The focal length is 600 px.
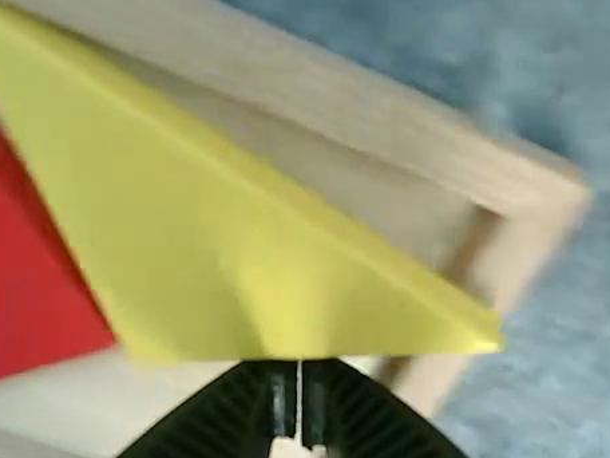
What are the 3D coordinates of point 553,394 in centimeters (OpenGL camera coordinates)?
(5.2, -3.5, -12.3)

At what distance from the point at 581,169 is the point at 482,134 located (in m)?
0.021

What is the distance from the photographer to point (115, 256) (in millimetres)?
105

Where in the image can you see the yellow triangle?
(233, 260)

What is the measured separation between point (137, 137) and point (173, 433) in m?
0.046

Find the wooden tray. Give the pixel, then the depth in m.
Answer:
(300, 78), 0.089 m

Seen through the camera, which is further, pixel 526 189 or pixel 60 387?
pixel 60 387

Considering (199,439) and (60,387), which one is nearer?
(199,439)

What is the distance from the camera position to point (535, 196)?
0.307 feet

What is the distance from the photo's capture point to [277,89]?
0.090 meters

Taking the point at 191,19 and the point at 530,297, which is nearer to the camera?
the point at 191,19

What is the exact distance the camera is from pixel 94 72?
9.0cm

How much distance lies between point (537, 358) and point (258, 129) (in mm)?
72

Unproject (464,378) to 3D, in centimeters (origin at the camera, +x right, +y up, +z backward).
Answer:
(3.3, -3.1, -12.3)

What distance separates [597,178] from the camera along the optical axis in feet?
0.326

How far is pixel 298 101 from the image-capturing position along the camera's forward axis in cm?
9.1

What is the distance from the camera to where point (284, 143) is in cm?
10.1

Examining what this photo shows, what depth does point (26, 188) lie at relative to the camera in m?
0.106
